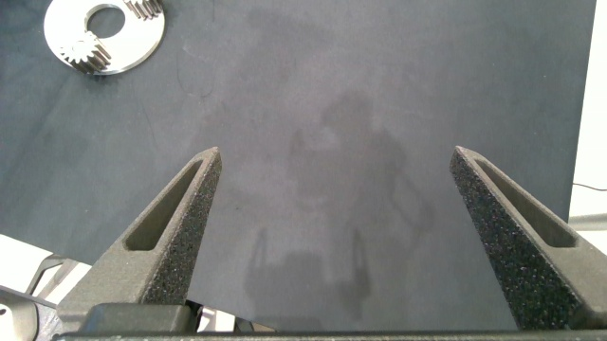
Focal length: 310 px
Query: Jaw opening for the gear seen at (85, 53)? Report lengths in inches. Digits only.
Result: 1.6
